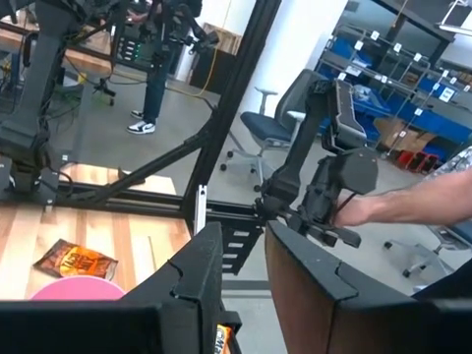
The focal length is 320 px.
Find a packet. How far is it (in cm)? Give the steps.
Location: (69, 260)
Edges: (46, 253), (112, 277)
Size in pixels = sqrt((112 - 46)^2 + (277 - 253)^2) = 70 px
True size ≈ 12.7 cm
Depth = focal length * true size / size in pixels = 320 * 12.7 / 70 = 58.1 cm
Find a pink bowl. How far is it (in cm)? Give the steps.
Location: (82, 286)
Edges: (43, 288), (119, 288)
Size in pixels = 119 - 43 = 76 px
True size ≈ 10.2 cm
Depth = focal length * true size / size in pixels = 320 * 10.2 / 76 = 42.9 cm
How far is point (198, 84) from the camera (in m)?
4.702
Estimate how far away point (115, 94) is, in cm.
356.6
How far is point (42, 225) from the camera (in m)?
0.619
